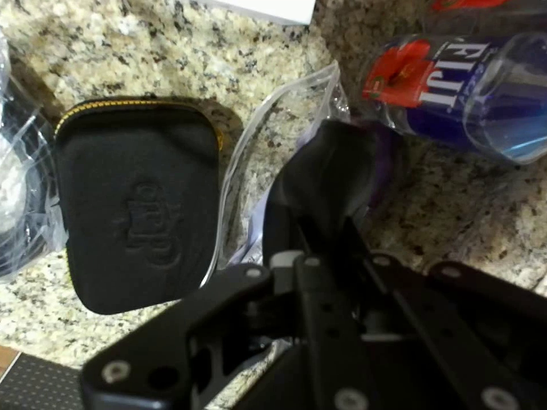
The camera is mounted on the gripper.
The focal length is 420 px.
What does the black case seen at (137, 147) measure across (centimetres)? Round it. I'd estimate 9 centimetres.
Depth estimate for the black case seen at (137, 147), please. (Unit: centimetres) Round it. Depth: 24 centimetres.
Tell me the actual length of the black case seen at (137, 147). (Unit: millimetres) Probably 133 millimetres.
